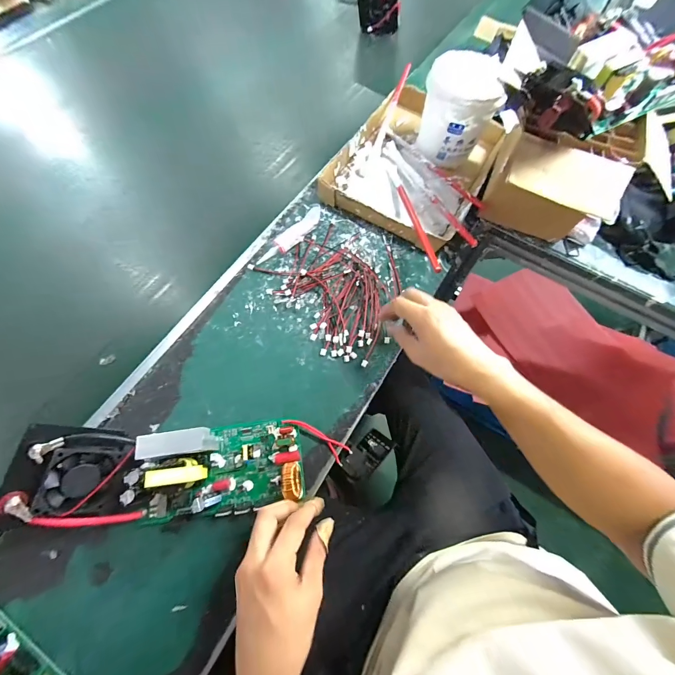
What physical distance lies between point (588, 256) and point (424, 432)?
410 mm

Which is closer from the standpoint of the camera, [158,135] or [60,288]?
[60,288]

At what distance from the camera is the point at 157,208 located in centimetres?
160.0

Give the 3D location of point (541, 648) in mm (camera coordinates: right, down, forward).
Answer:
(160, 244, 235)

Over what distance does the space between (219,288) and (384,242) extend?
10.75 inches

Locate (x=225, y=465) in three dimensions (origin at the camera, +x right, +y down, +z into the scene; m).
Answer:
(-0.136, 0.155, 0.361)

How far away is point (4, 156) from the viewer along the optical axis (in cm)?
95.8

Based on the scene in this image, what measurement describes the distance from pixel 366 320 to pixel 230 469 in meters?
0.262

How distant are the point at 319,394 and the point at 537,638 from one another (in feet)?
0.976

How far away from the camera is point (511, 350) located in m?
0.934

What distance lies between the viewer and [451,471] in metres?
0.531

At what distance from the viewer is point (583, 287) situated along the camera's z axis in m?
0.513

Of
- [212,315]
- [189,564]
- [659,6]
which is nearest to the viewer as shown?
[189,564]

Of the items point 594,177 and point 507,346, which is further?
point 507,346

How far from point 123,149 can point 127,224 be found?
0.349 metres

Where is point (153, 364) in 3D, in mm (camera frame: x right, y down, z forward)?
(-254, 38, 412)

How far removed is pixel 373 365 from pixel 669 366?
3.344 ft

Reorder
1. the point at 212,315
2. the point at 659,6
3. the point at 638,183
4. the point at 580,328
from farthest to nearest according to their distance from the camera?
the point at 580,328, the point at 659,6, the point at 638,183, the point at 212,315

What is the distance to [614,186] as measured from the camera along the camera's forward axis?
372mm

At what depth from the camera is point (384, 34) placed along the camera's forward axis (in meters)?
0.746

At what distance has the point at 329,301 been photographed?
1.447 feet

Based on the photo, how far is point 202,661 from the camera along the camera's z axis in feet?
1.021
